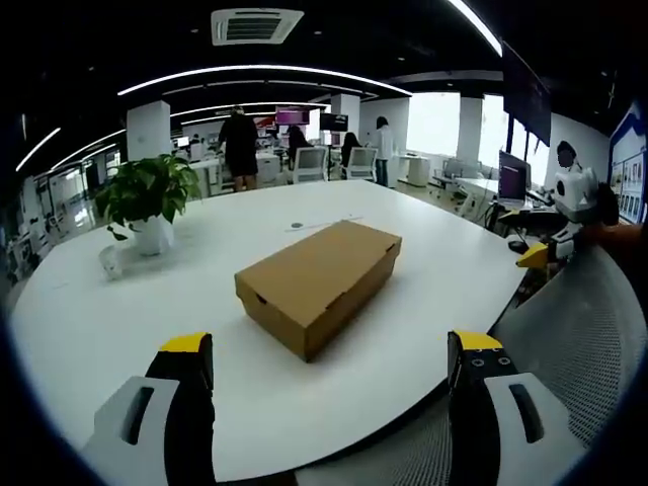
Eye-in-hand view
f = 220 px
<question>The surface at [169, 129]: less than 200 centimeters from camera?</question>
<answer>no</answer>
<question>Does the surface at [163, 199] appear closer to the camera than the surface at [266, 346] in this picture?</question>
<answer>no</answer>
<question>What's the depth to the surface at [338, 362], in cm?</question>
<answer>27.9 centimeters</answer>
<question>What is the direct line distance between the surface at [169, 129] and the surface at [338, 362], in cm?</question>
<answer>637.1 centimeters</answer>
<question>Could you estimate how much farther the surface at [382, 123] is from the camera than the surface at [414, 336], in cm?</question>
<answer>319.4 centimeters</answer>
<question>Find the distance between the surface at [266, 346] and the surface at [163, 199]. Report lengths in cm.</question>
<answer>43.7 centimeters</answer>
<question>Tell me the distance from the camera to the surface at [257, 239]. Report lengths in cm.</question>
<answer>61.4 centimeters</answer>
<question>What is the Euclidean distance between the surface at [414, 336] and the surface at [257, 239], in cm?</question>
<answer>49.5 centimeters</answer>
